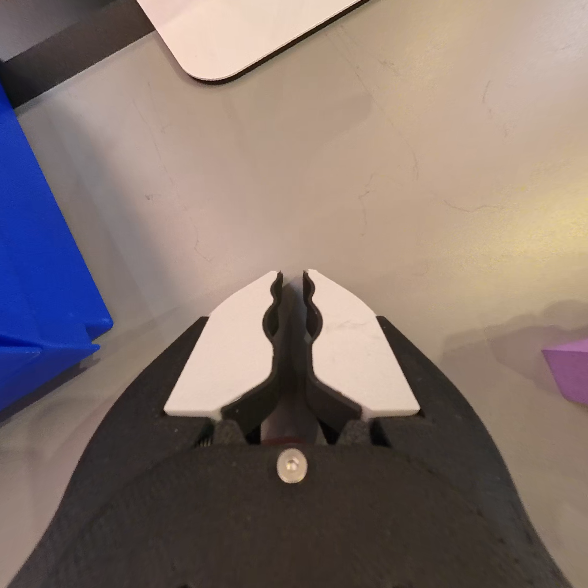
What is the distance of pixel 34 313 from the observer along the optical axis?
0.101 meters

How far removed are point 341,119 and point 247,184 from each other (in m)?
0.076

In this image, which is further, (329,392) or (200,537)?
(329,392)

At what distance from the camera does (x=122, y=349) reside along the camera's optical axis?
14.7cm

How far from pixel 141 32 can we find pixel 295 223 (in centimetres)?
20.0

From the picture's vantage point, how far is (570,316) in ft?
0.432

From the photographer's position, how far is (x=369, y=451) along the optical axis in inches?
2.01

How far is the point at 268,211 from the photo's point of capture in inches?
6.16

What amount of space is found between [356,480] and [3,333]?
4.59 inches

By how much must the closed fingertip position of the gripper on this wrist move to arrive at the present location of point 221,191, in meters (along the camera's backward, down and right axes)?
(-0.019, -0.057, -0.047)

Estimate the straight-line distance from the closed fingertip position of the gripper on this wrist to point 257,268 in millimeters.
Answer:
24

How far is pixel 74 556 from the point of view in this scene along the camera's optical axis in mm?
39

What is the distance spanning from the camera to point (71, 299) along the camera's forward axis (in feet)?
0.412

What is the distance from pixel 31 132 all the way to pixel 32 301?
0.166 metres

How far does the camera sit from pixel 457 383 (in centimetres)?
13.0

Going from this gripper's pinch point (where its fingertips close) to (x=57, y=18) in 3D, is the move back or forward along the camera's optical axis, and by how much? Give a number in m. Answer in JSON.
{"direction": "forward", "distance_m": 0.056}

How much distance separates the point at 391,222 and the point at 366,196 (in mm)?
22

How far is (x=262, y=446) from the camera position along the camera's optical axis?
0.053m

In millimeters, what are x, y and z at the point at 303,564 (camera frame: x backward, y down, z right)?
(-38, 42, 1)

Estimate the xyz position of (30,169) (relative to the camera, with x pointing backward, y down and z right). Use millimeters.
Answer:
(-159, -80, -170)

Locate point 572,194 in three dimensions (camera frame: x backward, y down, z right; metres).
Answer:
(-0.143, -0.058, 0.161)

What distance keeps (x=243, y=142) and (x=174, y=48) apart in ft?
0.309

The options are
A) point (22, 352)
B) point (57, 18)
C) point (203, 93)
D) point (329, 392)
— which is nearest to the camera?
point (329, 392)

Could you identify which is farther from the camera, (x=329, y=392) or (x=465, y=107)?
(x=465, y=107)

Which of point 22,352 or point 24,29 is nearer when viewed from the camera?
point 22,352

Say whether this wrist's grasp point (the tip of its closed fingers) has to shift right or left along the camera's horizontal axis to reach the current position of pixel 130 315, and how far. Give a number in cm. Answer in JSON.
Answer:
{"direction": "left", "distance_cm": 10.0}

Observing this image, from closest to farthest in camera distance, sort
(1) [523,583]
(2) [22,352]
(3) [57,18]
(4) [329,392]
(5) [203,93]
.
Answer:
(1) [523,583], (4) [329,392], (2) [22,352], (5) [203,93], (3) [57,18]
